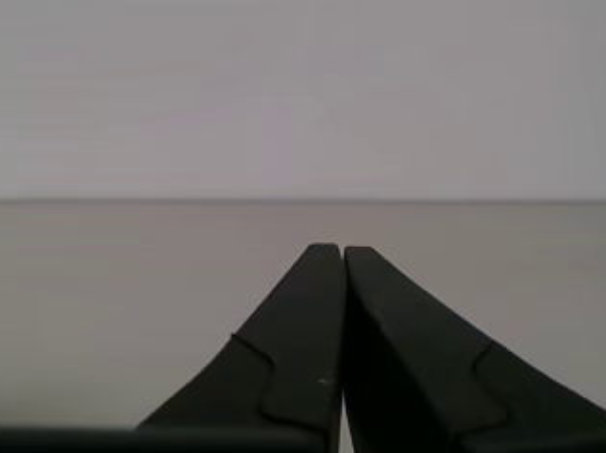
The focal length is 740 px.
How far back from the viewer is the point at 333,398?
0.067 m

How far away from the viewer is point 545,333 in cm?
55.7

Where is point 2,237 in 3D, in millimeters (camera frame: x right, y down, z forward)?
(-244, 9, 606)

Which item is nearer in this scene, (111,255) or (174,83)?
(174,83)

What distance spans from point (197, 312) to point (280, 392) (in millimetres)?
504

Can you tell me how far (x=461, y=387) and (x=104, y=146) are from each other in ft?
1.759

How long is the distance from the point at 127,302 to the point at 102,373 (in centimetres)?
6.2

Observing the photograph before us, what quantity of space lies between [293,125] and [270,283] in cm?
12.3

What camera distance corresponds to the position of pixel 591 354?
546 millimetres

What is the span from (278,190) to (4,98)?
0.736 ft

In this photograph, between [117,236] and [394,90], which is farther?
[117,236]

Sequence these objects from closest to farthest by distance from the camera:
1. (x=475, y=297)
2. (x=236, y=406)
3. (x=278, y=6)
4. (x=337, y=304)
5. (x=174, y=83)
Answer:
(x=236, y=406) < (x=337, y=304) < (x=278, y=6) < (x=174, y=83) < (x=475, y=297)

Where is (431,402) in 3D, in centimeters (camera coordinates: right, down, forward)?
(1.1, 1.5, 6.6)

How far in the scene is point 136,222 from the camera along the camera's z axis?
62.4cm

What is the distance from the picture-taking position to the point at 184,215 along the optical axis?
633 mm

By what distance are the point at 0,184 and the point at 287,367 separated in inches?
22.87

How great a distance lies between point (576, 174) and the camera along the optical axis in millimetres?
630

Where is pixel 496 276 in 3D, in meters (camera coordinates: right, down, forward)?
(0.150, 0.037, 0.596)

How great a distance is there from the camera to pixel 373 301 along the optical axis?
0.088 m

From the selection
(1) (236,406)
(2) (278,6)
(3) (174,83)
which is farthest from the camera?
(3) (174,83)

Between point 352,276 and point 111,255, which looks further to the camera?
point 111,255

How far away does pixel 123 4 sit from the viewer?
486 mm

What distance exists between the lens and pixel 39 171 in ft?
1.924
